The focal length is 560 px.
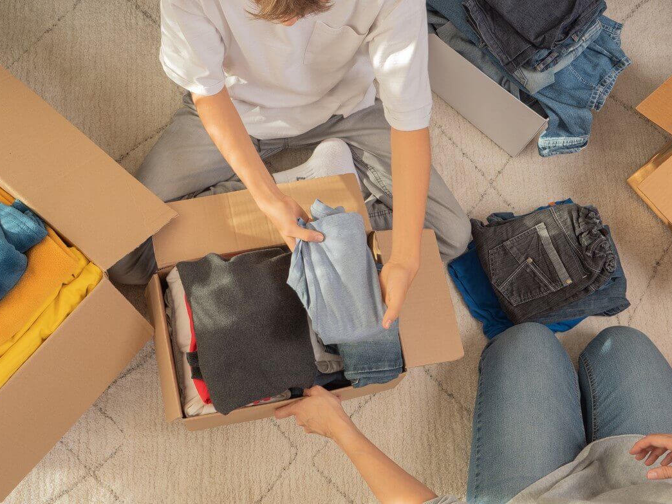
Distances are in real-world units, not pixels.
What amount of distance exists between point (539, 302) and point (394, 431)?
41 cm

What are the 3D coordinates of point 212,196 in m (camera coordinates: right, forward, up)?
(-0.22, 0.99, 0.10)

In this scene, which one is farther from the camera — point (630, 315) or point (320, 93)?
point (630, 315)

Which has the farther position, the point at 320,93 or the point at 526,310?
the point at 526,310

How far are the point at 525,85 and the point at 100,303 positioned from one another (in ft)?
3.14

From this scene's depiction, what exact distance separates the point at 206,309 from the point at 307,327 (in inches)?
6.4

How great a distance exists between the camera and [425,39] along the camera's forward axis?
80 centimetres

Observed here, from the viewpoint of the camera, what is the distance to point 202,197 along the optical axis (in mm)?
982

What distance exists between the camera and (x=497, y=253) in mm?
1207

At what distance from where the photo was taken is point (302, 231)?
2.78 feet

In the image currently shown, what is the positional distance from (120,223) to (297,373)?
1.23ft

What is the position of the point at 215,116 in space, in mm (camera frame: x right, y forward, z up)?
(-187, 873, 211)

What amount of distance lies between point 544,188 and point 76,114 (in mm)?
1124

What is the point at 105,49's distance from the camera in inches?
52.0

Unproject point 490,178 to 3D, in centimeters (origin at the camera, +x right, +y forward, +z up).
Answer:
(38, 137, 18)

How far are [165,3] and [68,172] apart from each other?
1.06 ft

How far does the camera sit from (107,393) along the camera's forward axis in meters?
1.14

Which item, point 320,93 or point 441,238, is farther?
point 441,238

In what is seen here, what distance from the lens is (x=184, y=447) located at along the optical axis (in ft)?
3.70

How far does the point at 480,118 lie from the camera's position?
4.41 ft

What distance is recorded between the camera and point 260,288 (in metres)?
0.89
